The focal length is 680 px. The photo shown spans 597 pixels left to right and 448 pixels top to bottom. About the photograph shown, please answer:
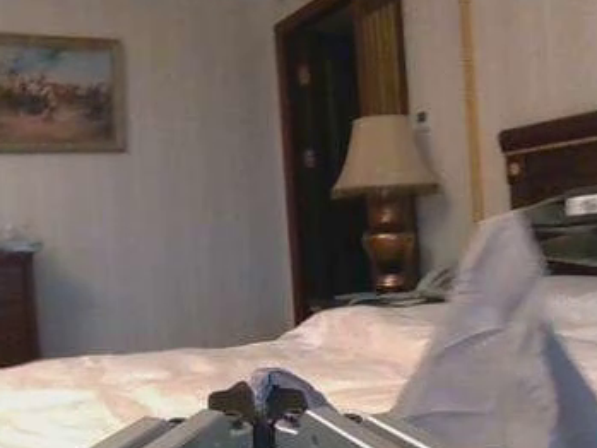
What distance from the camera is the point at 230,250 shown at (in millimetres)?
3942

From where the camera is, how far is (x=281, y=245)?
4.11 meters

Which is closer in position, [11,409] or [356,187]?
[11,409]

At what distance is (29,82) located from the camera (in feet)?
11.17

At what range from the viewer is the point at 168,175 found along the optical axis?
377.2cm

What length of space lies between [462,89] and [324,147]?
4.509ft

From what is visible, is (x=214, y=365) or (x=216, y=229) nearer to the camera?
(x=214, y=365)

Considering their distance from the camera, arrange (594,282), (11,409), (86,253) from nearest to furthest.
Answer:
(11,409)
(594,282)
(86,253)

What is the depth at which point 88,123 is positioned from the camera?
11.642 ft

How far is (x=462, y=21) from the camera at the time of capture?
2765 millimetres

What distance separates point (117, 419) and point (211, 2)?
3302mm

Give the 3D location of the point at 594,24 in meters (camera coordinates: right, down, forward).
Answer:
(0.930, -0.632, 2.284)

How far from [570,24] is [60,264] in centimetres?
255.5

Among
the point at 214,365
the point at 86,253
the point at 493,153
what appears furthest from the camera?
the point at 86,253

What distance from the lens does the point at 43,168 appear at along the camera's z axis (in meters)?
3.43

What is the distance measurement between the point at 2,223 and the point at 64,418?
8.193 feet

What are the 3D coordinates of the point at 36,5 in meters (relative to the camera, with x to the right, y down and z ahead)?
(-1.377, -1.152, 3.440)

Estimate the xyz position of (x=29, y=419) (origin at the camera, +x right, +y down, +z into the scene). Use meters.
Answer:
(-0.463, 0.339, 1.107)

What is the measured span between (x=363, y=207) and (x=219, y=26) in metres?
1.36

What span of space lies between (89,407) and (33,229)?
2.47 meters

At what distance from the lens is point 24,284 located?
2.90 meters

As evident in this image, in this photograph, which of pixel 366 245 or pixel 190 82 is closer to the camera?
pixel 366 245

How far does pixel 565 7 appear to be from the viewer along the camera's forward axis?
7.787 ft
